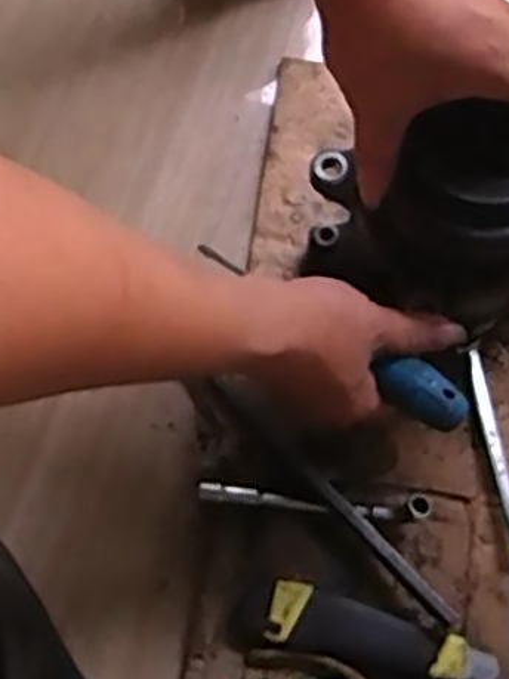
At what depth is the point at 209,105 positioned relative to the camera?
27.45 inches

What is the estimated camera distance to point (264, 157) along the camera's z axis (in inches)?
26.86

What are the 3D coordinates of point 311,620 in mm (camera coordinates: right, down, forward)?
(35, 174, 572)

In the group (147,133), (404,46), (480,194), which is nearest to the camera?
(404,46)

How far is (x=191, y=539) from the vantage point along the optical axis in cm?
59.5

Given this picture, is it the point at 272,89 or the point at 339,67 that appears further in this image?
the point at 272,89

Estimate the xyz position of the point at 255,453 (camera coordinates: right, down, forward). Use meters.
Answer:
(0.000, 0.076, 0.608)

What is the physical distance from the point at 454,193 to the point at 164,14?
1.255 ft

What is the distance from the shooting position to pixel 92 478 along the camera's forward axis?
1.987 ft

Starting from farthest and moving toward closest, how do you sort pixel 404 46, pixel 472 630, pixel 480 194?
pixel 472 630, pixel 480 194, pixel 404 46

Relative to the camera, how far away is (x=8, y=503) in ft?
1.937

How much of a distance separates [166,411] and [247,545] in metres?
0.106

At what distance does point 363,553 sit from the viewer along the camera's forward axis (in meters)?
0.600

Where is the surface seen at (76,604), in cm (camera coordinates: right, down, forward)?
(-11.6, 17.1, 58.5)

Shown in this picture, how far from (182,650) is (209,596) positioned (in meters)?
0.037

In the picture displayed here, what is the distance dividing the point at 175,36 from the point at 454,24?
0.368 m

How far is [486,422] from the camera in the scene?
0.624 meters

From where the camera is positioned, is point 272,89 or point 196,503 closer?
point 196,503

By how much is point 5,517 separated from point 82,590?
7.0 cm

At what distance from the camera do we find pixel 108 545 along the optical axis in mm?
599

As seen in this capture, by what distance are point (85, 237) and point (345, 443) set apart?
0.334m

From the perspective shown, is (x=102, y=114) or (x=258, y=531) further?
(x=102, y=114)

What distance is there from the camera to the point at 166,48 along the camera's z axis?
0.715m
